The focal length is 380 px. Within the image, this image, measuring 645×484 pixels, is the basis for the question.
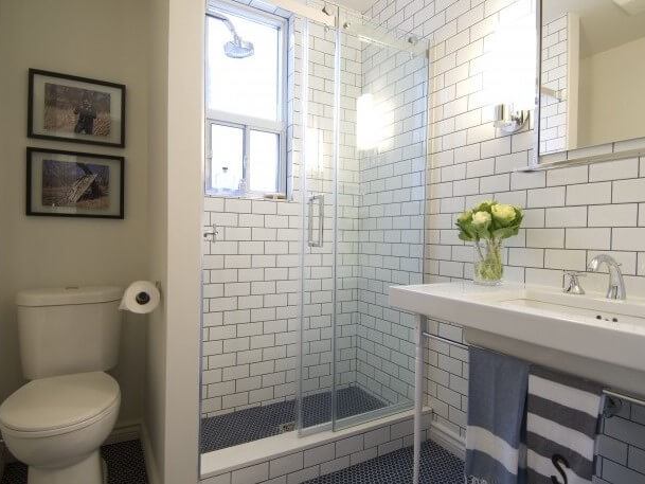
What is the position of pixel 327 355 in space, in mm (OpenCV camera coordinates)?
(33, 641, 2137)

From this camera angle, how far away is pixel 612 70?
4.51 feet

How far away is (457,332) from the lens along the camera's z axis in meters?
2.03

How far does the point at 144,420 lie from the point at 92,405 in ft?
2.51

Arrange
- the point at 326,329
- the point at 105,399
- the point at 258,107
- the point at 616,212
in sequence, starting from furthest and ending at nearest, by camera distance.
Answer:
the point at 258,107, the point at 326,329, the point at 105,399, the point at 616,212

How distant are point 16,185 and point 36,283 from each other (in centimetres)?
52

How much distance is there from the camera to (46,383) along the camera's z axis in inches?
70.7

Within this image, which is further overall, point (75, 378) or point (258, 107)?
point (258, 107)

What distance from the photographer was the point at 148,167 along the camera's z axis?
2.26 m

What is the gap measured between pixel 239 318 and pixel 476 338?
1565 mm

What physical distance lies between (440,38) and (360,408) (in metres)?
2.19

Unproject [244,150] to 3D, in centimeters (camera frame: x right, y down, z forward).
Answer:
(-52, -61, 255)

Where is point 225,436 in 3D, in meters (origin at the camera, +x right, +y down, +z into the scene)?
(-0.54, 1.08, 2.11)

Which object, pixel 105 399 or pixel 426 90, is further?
pixel 426 90

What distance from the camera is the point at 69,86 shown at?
6.95ft

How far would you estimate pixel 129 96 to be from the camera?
2.28 meters

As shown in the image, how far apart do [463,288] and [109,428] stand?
1.62 meters

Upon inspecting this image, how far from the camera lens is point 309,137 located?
83.5 inches

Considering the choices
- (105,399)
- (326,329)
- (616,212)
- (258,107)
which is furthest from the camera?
(258,107)

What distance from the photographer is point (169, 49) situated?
1506mm

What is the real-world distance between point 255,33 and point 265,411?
2555 millimetres

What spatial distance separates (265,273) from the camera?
2.54m
